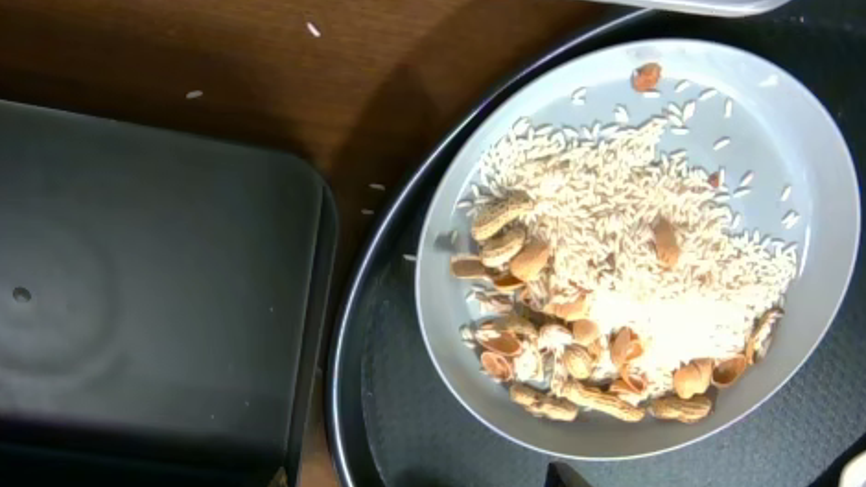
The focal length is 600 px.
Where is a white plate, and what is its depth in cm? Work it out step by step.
Pixel: (785, 146)
Endpoints: (456, 393), (818, 103)
Apparent size = sqrt((818 - 456)^2 + (393 - 103)^2) = 464 px
Real size ≈ 18.5 cm
Distance = focal length * real size / apparent size = 600 * 18.5 / 464 = 23.9 cm
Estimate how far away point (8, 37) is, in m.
0.228
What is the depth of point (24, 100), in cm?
23.7
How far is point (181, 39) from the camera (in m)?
0.231
